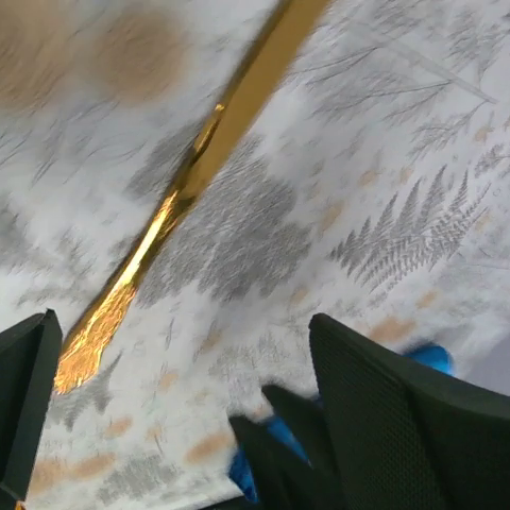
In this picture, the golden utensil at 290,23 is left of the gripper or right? Right.
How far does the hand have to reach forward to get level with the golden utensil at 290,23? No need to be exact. Looks like 8 centimeters.
